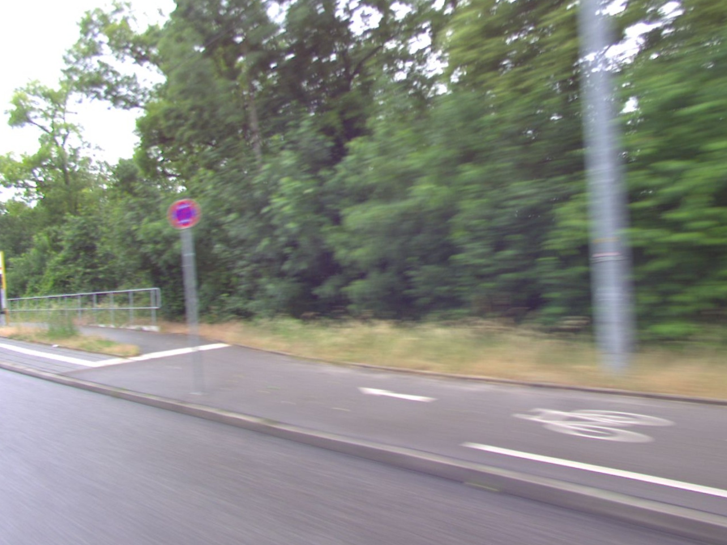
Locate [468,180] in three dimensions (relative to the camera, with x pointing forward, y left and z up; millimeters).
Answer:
(11199, -2103, 1776)

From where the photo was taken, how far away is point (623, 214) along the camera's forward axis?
28.1ft

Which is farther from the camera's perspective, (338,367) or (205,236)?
(205,236)

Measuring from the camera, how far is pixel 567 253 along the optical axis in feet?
31.0

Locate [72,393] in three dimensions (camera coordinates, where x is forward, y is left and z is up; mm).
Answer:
(10033, 4995, -2032)

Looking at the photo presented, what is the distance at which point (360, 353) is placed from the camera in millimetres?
10351

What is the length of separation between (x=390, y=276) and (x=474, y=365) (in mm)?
5192

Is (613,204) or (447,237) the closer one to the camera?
(613,204)

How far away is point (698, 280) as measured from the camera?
350 inches

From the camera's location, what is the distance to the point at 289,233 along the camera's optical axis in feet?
49.6

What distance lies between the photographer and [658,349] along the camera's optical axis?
318 inches

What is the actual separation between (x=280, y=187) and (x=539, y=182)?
825cm

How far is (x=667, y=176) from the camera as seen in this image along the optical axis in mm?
8128

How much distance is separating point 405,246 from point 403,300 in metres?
1.68

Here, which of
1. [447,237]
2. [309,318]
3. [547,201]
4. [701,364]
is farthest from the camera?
[309,318]

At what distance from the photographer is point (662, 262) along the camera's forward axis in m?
7.80

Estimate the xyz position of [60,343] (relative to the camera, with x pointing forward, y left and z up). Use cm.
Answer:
(1743, 900, -208)

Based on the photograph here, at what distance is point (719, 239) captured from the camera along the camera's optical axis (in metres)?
7.64

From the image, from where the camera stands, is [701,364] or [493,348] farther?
[493,348]

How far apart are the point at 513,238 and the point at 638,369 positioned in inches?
156

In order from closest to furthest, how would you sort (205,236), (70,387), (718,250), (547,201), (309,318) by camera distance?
(718,250) < (547,201) < (70,387) < (309,318) < (205,236)

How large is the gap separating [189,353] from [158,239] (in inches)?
262

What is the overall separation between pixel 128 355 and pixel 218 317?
5.67m
